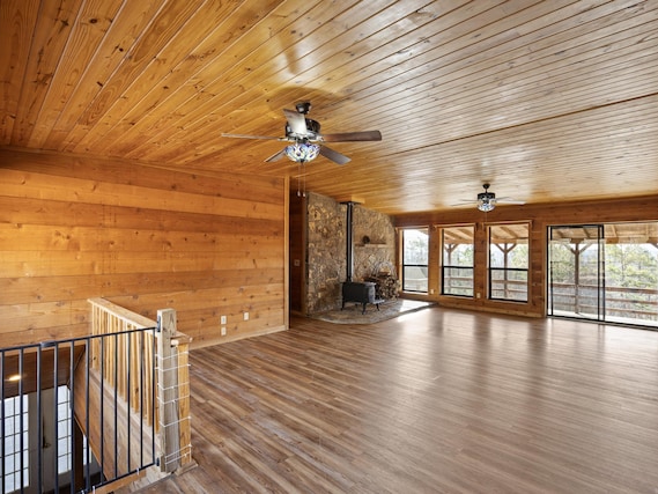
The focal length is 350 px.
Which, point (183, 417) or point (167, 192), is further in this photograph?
point (167, 192)

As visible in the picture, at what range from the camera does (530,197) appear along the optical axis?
7221mm

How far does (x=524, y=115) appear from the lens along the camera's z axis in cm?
312

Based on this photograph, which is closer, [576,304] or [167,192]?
[167,192]

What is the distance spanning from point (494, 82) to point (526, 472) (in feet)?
8.61

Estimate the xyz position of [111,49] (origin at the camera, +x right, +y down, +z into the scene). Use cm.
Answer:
(-123, -111, 194)

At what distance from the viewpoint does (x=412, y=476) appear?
2325 mm

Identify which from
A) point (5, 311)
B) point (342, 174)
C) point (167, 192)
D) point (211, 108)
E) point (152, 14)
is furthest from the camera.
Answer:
point (342, 174)

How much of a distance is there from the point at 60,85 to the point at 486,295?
884cm

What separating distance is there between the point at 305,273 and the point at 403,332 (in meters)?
2.42

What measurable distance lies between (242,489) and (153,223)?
3546mm

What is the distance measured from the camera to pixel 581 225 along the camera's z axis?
7.50 meters

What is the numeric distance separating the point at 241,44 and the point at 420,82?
1.26 meters

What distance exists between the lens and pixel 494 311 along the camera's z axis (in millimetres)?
8514

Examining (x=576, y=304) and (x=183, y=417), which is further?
(x=576, y=304)

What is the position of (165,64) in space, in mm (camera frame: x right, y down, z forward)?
(-1006, -1125, 2141)

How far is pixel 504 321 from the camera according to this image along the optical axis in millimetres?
7507

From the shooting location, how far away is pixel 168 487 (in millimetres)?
2180

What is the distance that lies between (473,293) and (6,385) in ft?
29.5

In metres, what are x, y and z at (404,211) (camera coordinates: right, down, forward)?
(2.04, -0.98, 9.76)

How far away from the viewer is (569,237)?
7.73 meters

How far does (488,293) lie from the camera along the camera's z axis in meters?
8.76

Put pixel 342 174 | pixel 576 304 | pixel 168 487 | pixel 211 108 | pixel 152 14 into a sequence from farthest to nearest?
pixel 576 304 → pixel 342 174 → pixel 211 108 → pixel 168 487 → pixel 152 14
